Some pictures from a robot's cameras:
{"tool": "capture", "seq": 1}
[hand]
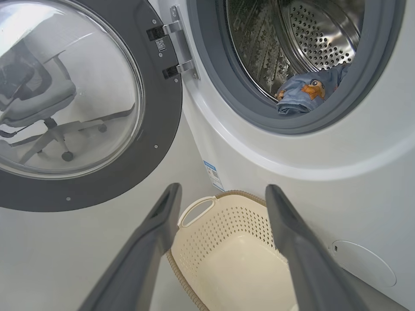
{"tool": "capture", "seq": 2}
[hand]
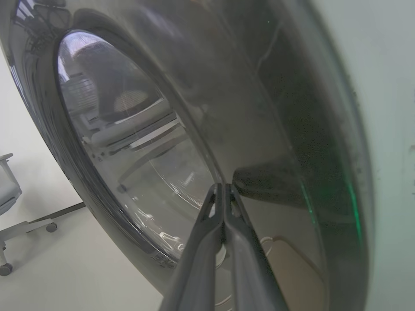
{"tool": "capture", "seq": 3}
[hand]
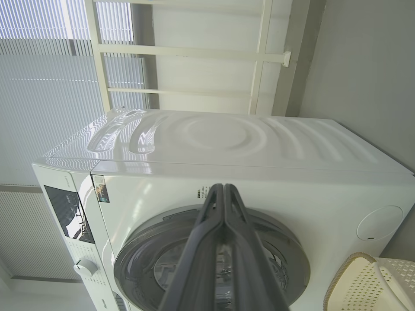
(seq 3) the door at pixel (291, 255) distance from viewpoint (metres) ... 0.408
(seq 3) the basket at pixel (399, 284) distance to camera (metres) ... 0.319
